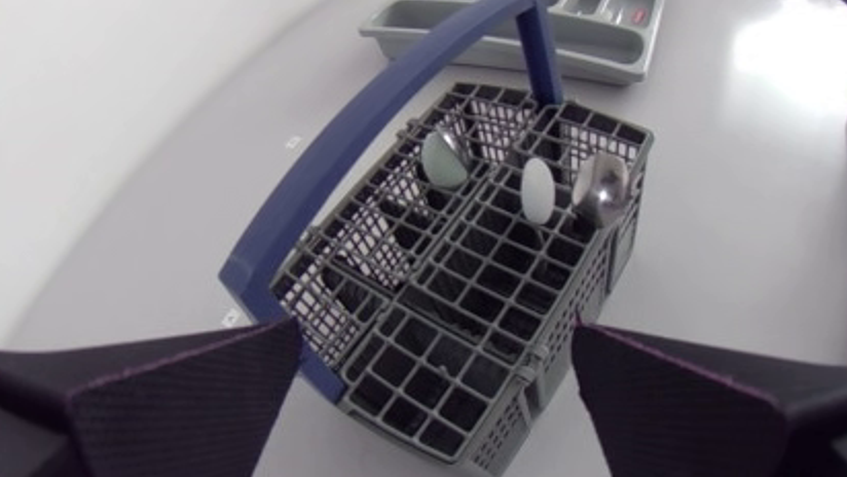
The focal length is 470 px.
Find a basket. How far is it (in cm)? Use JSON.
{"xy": [436, 290], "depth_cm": 22.8}
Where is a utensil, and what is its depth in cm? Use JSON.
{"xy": [601, 192], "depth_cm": 20.9}
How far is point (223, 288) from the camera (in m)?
0.416
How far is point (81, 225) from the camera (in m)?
0.545
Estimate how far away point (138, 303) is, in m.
0.431
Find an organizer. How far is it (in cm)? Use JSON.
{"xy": [586, 17], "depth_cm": 49.2}
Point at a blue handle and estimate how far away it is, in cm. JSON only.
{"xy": [323, 165], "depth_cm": 15.3}
